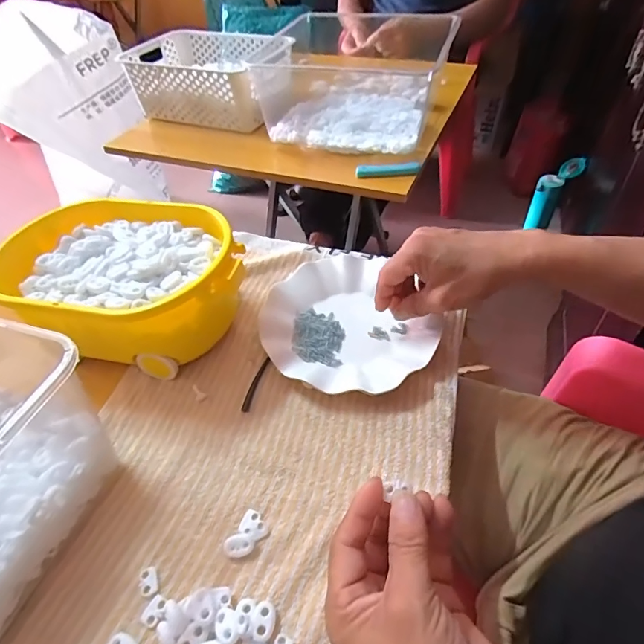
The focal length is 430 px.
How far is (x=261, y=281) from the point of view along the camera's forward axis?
1.723 feet

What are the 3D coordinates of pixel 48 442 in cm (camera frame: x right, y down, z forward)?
(-20.9, 9.2, 33.0)

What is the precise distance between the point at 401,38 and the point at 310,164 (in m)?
0.571

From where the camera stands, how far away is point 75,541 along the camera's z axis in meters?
0.339

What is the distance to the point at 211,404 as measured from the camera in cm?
40.8

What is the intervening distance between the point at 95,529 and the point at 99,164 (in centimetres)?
121.4

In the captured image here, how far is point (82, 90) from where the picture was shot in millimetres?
1142

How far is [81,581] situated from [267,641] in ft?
0.491

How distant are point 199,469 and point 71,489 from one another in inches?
3.75

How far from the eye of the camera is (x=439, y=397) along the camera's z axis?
0.397 m

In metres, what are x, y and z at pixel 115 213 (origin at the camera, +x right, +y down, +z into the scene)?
(-0.229, -0.121, 0.479)

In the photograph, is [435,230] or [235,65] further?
[235,65]

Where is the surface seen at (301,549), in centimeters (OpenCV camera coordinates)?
(-1.5, 16.8, 31.8)

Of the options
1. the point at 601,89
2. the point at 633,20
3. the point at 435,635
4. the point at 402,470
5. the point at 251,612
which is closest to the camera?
the point at 435,635

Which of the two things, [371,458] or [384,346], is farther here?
[384,346]

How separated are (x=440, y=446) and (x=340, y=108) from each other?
2.268 feet

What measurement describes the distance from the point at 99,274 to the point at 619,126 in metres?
1.154

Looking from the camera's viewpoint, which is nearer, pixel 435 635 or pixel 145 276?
pixel 435 635

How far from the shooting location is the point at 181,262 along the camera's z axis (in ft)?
1.361

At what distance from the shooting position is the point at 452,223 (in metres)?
1.437

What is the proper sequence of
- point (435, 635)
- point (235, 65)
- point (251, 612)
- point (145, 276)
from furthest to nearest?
point (235, 65)
point (145, 276)
point (251, 612)
point (435, 635)

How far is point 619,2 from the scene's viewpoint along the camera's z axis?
1097 millimetres

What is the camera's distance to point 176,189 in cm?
162.6
